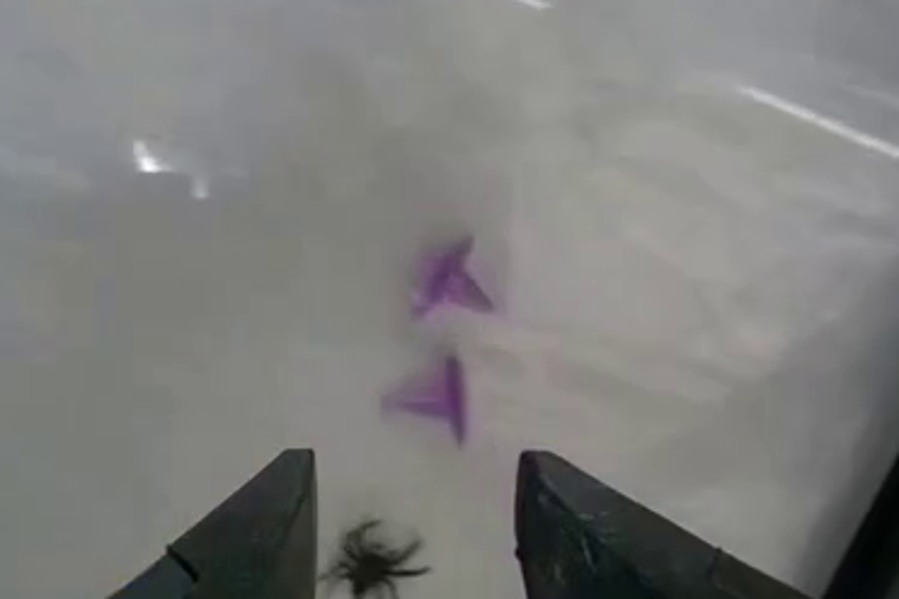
[INFO] gripper approach offset of the black spider seen at (x=371, y=566) (mm): 93
[INFO] the black spider seen at (x=371, y=566) offset left or right of the jaws (mm; positive means right): -8
[INFO] the black spider seen at (x=371, y=566) offset above or below gripper aim (wrist camera) (mm; use signs: + is up): -76
